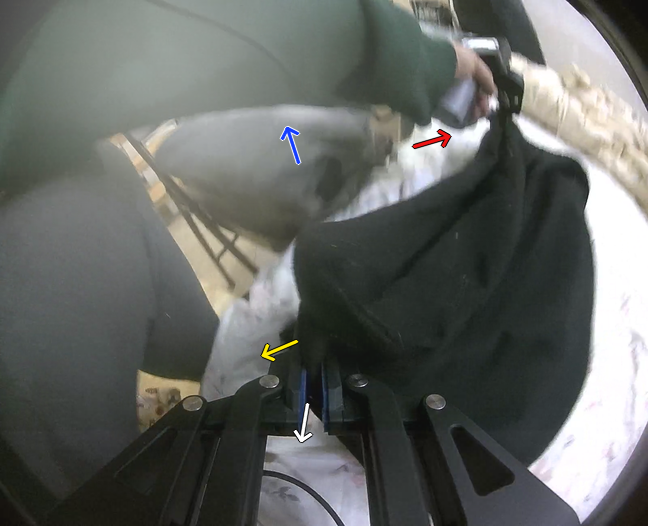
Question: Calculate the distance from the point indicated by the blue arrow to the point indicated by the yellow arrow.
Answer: ~0.249 m

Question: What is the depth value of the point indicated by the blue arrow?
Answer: ~0.262 m

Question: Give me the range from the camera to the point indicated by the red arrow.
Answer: ~0.345 m

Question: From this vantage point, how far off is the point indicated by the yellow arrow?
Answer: ~0.198 m

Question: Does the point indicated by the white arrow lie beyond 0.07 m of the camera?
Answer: yes

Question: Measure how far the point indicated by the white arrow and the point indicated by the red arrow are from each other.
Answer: ~0.475 m

